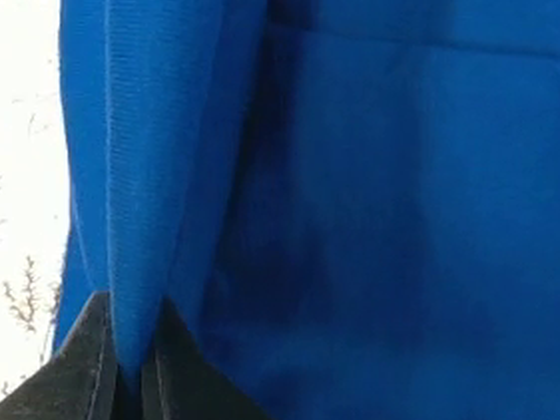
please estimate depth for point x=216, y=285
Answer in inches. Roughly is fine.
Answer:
About 6 inches.
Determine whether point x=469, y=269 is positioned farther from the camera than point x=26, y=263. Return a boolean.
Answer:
False
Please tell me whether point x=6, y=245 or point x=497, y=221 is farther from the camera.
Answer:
Point x=6, y=245.
